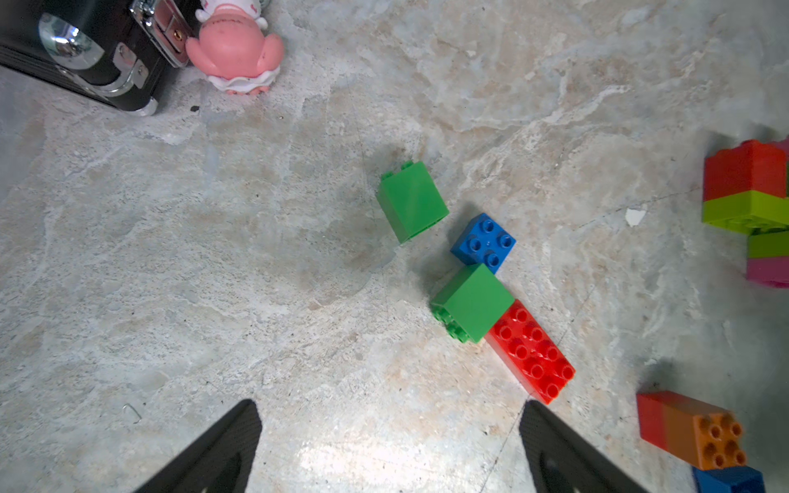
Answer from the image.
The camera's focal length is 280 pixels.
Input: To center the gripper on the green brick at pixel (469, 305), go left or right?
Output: Right
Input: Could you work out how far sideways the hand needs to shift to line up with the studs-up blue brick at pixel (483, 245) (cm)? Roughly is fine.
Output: Right: 7 cm
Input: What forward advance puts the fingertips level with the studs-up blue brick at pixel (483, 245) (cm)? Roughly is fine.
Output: About 11 cm
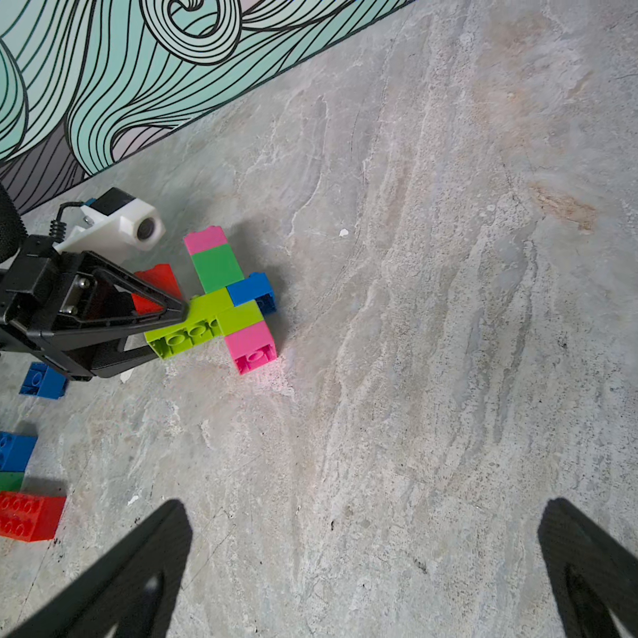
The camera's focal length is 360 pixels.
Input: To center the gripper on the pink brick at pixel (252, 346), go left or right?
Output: Left
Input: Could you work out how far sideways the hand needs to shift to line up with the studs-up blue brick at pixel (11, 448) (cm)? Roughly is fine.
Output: Left: 33 cm
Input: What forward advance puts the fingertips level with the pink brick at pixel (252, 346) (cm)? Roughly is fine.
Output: About 17 cm
